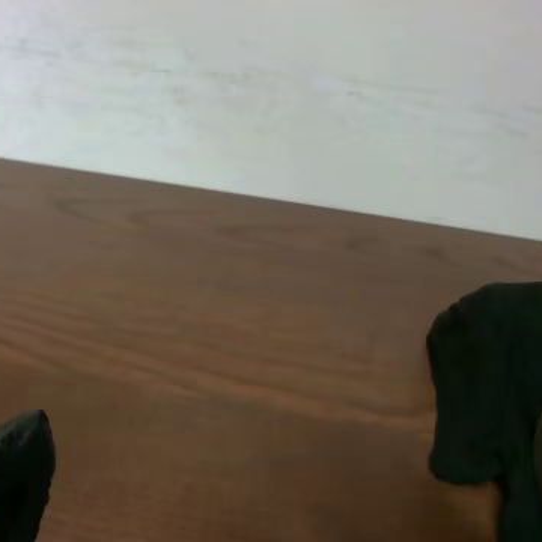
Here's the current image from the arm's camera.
**If we only count the gripper's forward direction, how far is the dark cloth @ <509, 339> from the fingertips (inches)?**
8.7 inches

**Which way is the dark cloth @ <509, 339>, left or right of the gripper jaws?**
right

